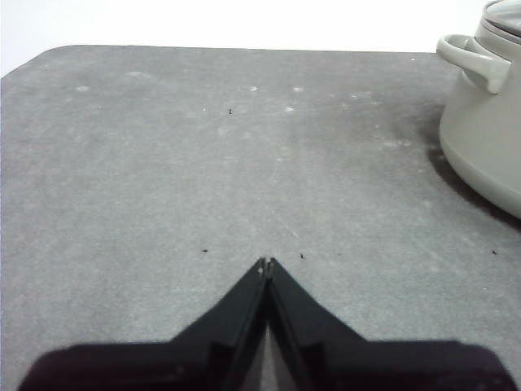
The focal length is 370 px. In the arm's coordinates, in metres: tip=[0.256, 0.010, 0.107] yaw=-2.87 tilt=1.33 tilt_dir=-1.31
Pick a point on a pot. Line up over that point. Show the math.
Pot: pixel (484, 122)
Spot straight below the gripper: below the picture
Error right in the picture ≈ 0.176 m
Error up in the picture ≈ 0.186 m
Picture right, in the arm's axes = (cos(yaw), sin(yaw)) = (cos(-2.87), sin(-2.87)) = (-0.963, -0.268)
Picture up, in the arm's axes = (-sin(yaw), cos(yaw)) = (0.268, -0.963)
Move = error right × picture right + error up × picture up = 0.176 × (-0.963, -0.268) + 0.186 × (0.268, -0.963) = (-0.120, -0.226) m
Target = tip + move = (0.256, 0.010) + (-0.120, -0.226) = (0.136, -0.216) m
Length of the move = √((-0.120)² + (-0.226)²) = 0.256 m
Already lined up (within 0.02 m)? 0.256 ≥ 0.02, so no
